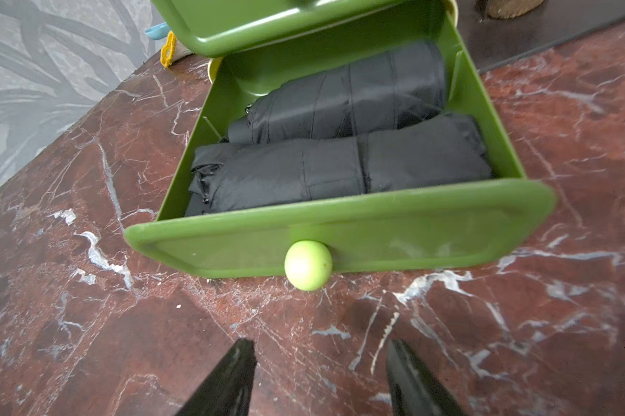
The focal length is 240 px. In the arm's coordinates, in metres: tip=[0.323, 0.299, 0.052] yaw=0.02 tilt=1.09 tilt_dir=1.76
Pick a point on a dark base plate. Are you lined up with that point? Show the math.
Dark base plate: pixel (573, 14)
Going straight down, the gripper lands at: (345, 359)
Error right in the image ≈ 0.213 m
Error up in the image ≈ 0.240 m
Image right, in the arm's axes = (cos(yaw), sin(yaw)) = (cos(0.02), sin(0.02)) = (1.000, 0.020)
Image up, in the arm's axes = (-sin(yaw), cos(yaw)) = (-0.020, 1.000)
Move = error right · image right + error up · image up = 0.213 · (1.000, 0.020) + 0.240 · (-0.020, 1.000) = (0.208, 0.244) m
New position = tip + move = (0.323, 0.299) + (0.208, 0.244) = (0.531, 0.543) m
Distance to move = √(0.208² + 0.244²) = 0.321 m
Lined up (within 0.02 m)? 0.321 ≥ 0.02, so no
